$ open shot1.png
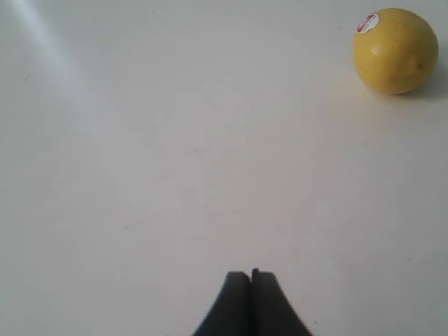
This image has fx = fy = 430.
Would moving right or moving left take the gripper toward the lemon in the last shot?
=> right
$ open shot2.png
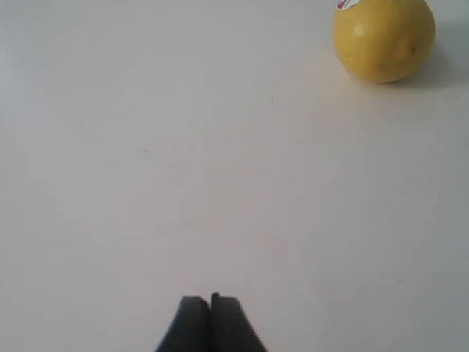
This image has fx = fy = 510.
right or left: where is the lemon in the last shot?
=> right
